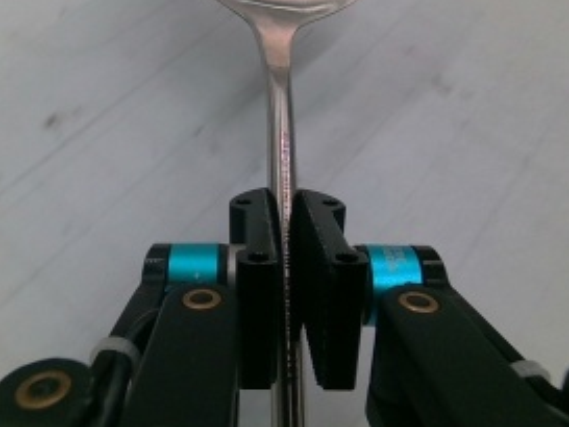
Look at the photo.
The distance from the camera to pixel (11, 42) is 0.169 meters.
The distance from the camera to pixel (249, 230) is 0.088 meters.
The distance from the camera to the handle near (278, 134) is 0.114 meters.
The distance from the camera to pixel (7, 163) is 0.144 meters.
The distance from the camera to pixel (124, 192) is 0.145 meters.
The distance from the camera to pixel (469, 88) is 0.184 meters.
